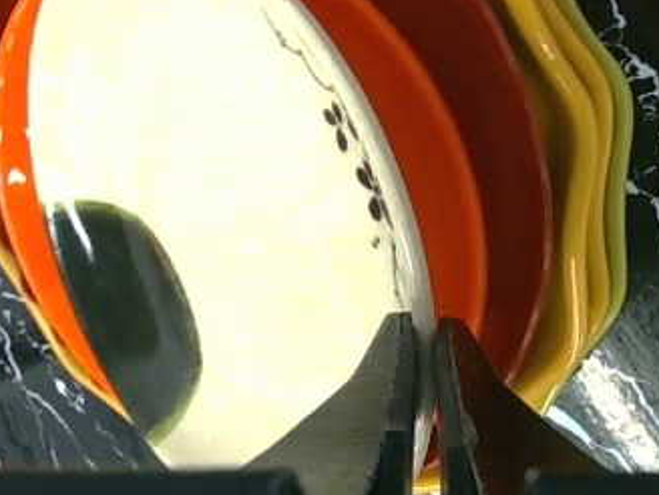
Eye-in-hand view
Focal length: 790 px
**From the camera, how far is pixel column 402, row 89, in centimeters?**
14.9 cm

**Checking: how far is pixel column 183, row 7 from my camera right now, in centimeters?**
16.7 cm

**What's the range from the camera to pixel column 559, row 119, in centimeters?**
15.5 cm

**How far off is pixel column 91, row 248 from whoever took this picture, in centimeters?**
22.7 cm

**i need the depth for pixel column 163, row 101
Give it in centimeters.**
18.8 cm

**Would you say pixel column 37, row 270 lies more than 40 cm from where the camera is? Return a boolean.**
false

